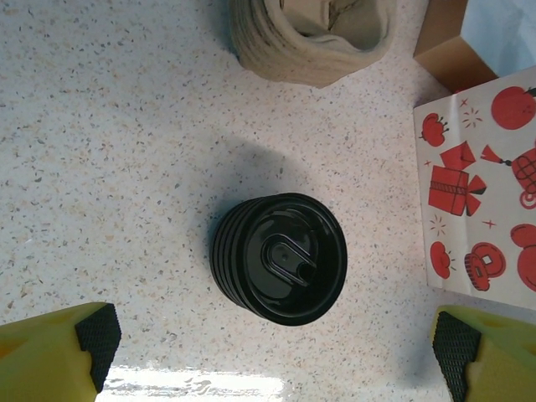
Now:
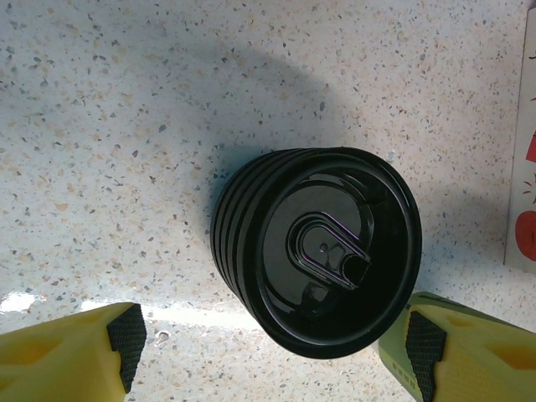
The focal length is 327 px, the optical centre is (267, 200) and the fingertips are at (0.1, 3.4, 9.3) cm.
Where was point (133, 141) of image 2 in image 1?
[158, 194]
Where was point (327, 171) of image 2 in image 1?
[283, 208]
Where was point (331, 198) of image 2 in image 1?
[287, 226]
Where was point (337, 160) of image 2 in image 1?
[289, 200]
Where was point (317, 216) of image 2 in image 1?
[279, 237]
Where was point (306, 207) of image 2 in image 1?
[272, 232]
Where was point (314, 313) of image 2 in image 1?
[282, 301]
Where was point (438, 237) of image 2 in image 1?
[373, 263]
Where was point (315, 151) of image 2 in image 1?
[274, 196]
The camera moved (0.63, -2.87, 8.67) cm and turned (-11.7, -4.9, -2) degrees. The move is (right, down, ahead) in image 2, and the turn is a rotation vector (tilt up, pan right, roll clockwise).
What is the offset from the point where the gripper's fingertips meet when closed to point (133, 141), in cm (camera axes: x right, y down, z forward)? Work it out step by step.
Match in image 1: (158, 194)
Lens distortion: small
Corrected for the turn = (158, 194) rotated by (11.7, 4.9, 2) degrees = (187, 124)
Parallax in x = 187 - 133 = 54 px
Pixels from centre = 187 - 267 = -80 px
Depth = (focal length * move right - pixels from centre * move ahead) / parallax = (327 * 0.63 - (-80) * 8.67) / 54 = (206.01 - (-693.6)) / 54 = 899.61 / 54 = 16.7 cm
Right of the camera = (x - centre x) * depth / focal length = (133 - 267) * 16.7 / 327 = -6.8 cm
Down from the camera = (y - centre y) * depth / focal length = (141 - 200) * 16.7 / 327 = -3.0 cm
From the fingertips = (right, down, depth) - fingertips = (-6.8, -3.0, 16.7) - (0.1, 3.4, 9.3) = (-6.9, -6.4, 7.4) cm
If I closed now, would that point be between the fingertips? no
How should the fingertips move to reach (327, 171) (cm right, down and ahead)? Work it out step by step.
Match in image 1: (283, 208)
Lens distortion: small
Corrected for the turn = (283, 208) rotated by (11.7, 4.9, 2) degrees = (313, 141)
Parallax in y = 141 - 171 = -30 px
Pixels from centre = 141 - 200 = -59 px
Depth = (focal length * move down - pixels from centre * move ahead) / parallax = (327 * (-2.87) - (-59) * 8.67) / (-30) = (-938.49 - (-511.53)) / (-30) = -426.96 / (-30) = 14.2 cm
Right of the camera = (x - centre x) * depth / focal length = (327 - 267) * 14.2 / 327 = 2.6 cm
Down from the camera = (y - centre y) * depth / focal length = (171 - 200) * 14.2 / 327 = -1.3 cm
From the fingertips = (right, down, depth) - fingertips = (2.6, -1.3, 14.2) - (0.1, 3.4, 9.3) = (2.5, -4.7, 4.9) cm
If I closed now, would that point be between the fingertips? no
